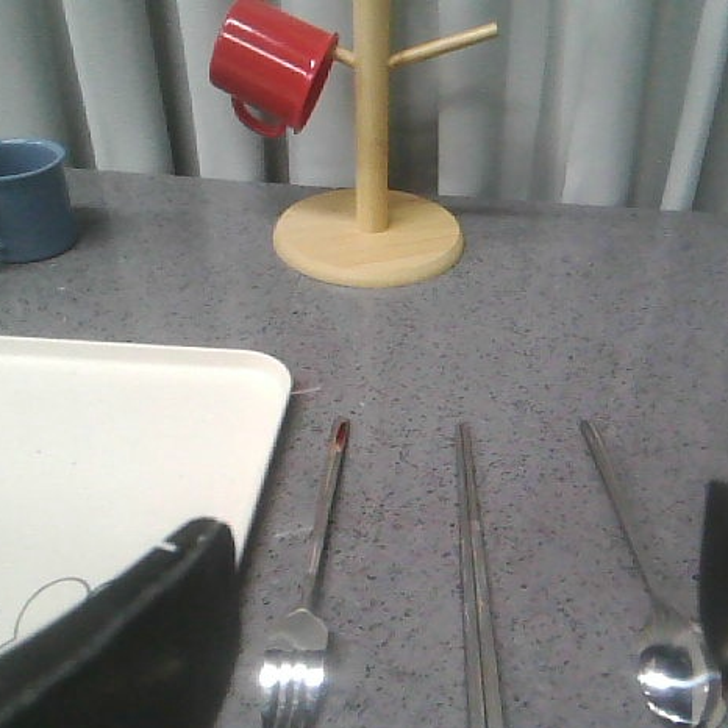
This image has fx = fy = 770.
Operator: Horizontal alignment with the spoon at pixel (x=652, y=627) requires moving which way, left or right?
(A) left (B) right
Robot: B
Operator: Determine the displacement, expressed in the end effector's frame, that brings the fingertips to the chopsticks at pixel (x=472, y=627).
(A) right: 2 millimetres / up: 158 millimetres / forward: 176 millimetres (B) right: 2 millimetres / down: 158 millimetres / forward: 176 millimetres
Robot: B
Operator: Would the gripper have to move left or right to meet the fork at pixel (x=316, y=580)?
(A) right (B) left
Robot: B
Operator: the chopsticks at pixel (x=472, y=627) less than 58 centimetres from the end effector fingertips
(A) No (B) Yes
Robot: B
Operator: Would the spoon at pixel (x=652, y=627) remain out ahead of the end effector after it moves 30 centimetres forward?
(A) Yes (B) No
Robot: B
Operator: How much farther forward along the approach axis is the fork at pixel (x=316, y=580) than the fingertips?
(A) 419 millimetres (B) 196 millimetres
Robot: B
